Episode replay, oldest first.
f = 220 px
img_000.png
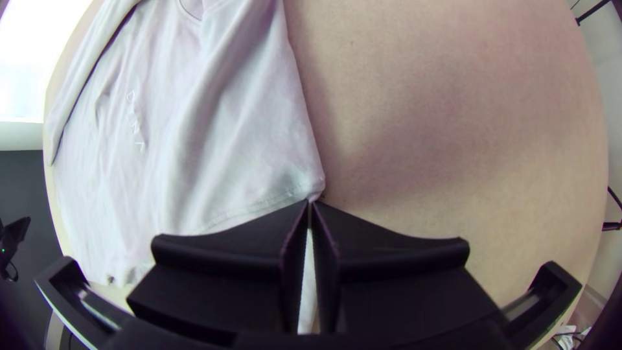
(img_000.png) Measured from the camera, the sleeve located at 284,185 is 0.110 metres away.
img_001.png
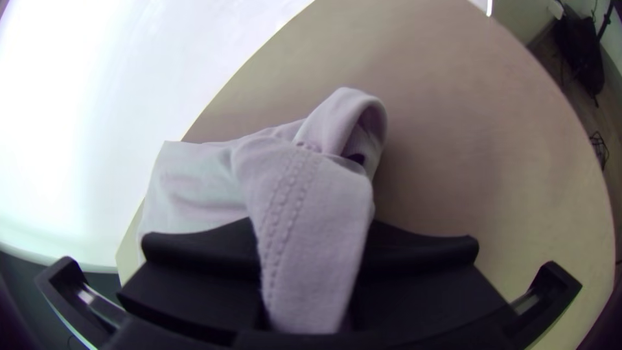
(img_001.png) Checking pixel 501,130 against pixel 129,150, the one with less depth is pixel 501,130.
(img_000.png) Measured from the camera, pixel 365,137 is 0.108 metres away.
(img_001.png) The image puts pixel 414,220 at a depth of 0.093 metres.
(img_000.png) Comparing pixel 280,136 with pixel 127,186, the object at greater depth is pixel 127,186.
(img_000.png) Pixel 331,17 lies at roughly 0.110 metres from the camera.
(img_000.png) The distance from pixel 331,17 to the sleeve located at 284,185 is 0.096 metres.
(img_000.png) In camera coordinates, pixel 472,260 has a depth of 0.093 metres.
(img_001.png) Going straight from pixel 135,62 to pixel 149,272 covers 0.241 metres.
